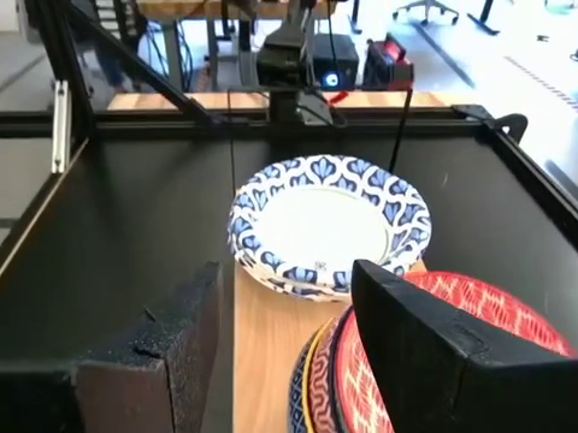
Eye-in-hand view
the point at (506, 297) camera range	22 centimeters
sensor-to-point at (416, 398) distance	8 centimeters
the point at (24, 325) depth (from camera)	39 centimeters
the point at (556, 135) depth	250 centimeters
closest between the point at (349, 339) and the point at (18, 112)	the point at (349, 339)
